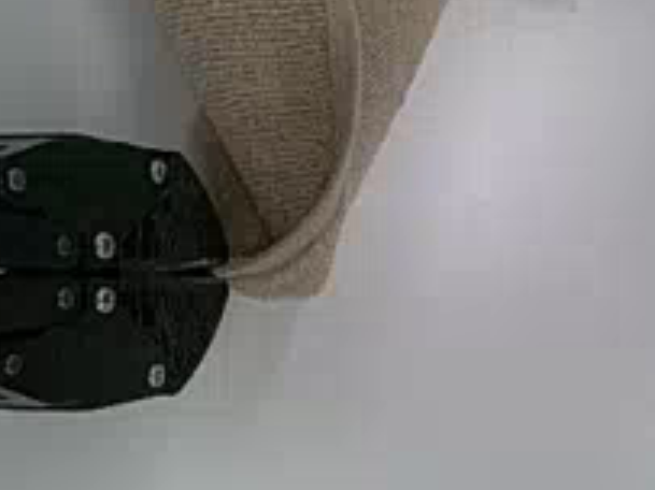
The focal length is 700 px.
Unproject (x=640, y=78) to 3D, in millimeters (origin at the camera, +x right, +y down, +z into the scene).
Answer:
(181, -97, 384)

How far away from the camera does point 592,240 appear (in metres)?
0.350

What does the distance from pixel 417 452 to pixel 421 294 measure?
0.064m

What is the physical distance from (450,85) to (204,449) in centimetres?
17.5

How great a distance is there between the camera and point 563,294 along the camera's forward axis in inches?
13.14

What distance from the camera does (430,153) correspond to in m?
0.290

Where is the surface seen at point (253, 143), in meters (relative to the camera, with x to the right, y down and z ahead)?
(-0.023, -0.034, 0.244)

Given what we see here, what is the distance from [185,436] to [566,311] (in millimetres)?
195

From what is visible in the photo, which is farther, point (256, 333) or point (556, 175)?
point (556, 175)

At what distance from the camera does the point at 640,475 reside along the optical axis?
14.28 inches

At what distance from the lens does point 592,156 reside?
35.4 cm

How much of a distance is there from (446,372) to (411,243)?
57mm

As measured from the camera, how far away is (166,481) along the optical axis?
22.4cm

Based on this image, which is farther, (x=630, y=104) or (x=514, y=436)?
(x=630, y=104)

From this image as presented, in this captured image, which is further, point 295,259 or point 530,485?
point 530,485

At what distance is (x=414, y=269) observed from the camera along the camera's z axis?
0.281 metres

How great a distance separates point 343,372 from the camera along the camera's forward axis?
0.855 feet
